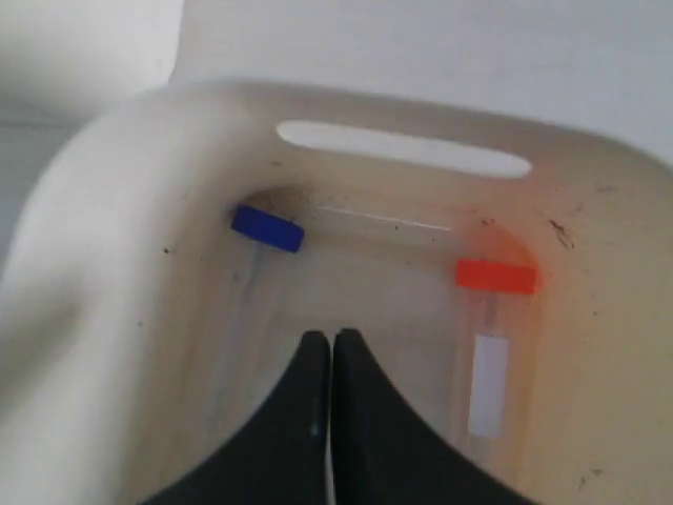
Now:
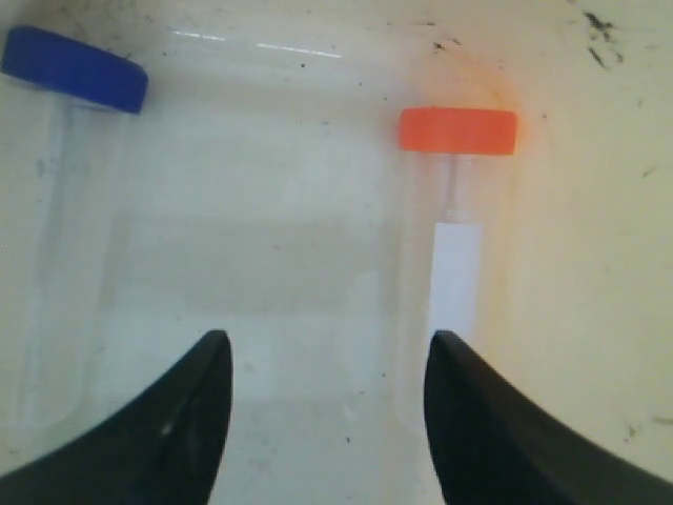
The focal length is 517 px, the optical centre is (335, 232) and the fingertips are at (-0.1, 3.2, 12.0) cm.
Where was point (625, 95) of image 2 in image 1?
[579, 266]
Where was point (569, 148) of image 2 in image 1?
[561, 294]
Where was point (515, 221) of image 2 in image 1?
[536, 340]
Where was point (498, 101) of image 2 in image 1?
[525, 259]
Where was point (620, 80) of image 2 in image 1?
[576, 257]
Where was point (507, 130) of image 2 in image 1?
[528, 279]
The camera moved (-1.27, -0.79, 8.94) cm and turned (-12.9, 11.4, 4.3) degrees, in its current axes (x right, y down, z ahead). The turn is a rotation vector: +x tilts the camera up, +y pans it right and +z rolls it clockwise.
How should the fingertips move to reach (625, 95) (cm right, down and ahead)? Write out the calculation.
In image 1: (579, 266)
Lens distortion: small
Corrected for the turn = (579, 266) rotated by (12.9, -11.4, -4.3) degrees = (462, 136)
Disparity in x = 462 - 625 = -163 px
Pixels from centre = 462 - 335 = 127 px
Depth = (focal length × move right - pixels from centre × move ahead) / disparity = (517 × (-1.27) - 127 × 8.94) / (-163) = (-656.59 - 1135.38) / (-163) = -1791.97 / (-163) = 11.0 cm
Right of the camera = (x - centre x) × depth / focal length = (625 - 335) × 11.0 / 517 = 6.2 cm
Down from the camera = (y - centre y) × depth / focal length = (95 - 232) × 11.0 / 517 = -2.9 cm
Offset = (right, down, depth) - fingertips = (6.2, -2.9, 11.0) - (-0.1, 3.2, 12.0) = (6.3, -6.1, -1.0) cm
Is that point where the fingertips would close? no
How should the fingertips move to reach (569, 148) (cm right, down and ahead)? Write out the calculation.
In image 1: (561, 294)
Lens distortion: small
Corrected for the turn = (561, 294) rotated by (12.9, -11.4, -4.3) degrees = (446, 164)
Disparity in x = 446 - 569 = -123 px
Pixels from centre = 446 - 335 = 111 px
Depth = (focal length × move right - pixels from centre × move ahead) / disparity = (517 × (-1.27) - 111 × 8.94) / (-123) = (-656.59 - 992.34) / (-123) = -1648.93 / (-123) = 13.4 cm
Right of the camera = (x - centre x) × depth / focal length = (569 - 335) × 13.4 / 517 = 6.1 cm
Down from the camera = (y - centre y) × depth / focal length = (148 - 232) × 13.4 / 517 = -2.2 cm
Offset = (right, down, depth) - fingertips = (6.1, -2.2, 13.4) - (-0.1, 3.2, 12.0) = (6.2, -5.4, 1.4) cm
Is that point where the fingertips would close? no
